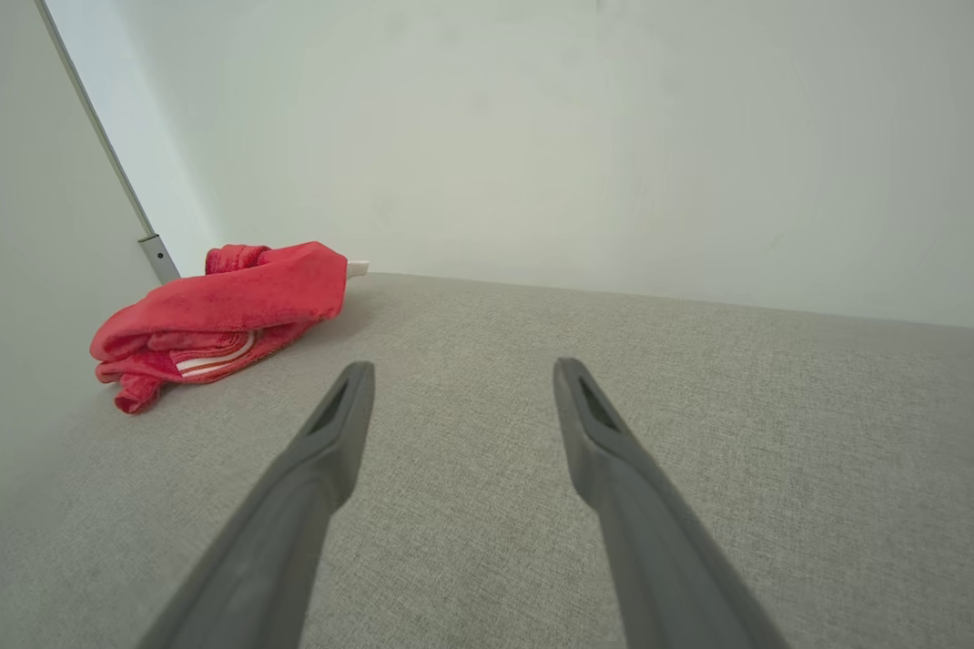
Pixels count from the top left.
**Question:** Judging by the image, how wide do you think the garment is?
(1) 163 mm
(2) 330 mm
(3) 81 mm
**Answer:** (3) 81 mm

**Question:** What is the distance between the camera and the garment?
(1) 549 mm
(2) 354 mm
**Answer:** (2) 354 mm

